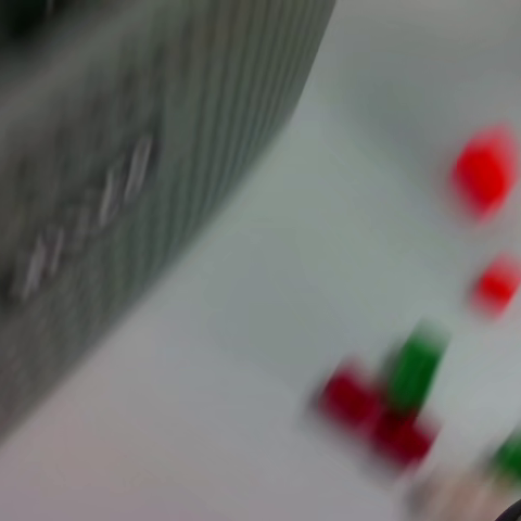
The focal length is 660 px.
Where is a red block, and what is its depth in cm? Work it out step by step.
Location: (401, 439)
Opposite edges: (377, 423), (427, 453)
Size in the image = √((427 − 377)² + (453 − 423)²) = 58 px
Actual size ≈ 2.3 cm
Distance from the camera = focal length × actual size ÷ size in the image = 660 × 2.3 ÷ 58 = 26.2 cm
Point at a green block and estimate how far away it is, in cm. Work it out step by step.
Location: (420, 355)
Opposite edges: (396, 362), (433, 376)
Size in the image = √((433 − 396)² + (376 − 362)²) = 40 px
Actual size ≈ 1.6 cm
Distance from the camera = focal length × actual size ÷ size in the image = 660 × 1.6 ÷ 40 = 26.4 cm
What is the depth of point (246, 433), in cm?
25.7
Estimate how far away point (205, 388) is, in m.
0.260
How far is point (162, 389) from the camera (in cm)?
25.6
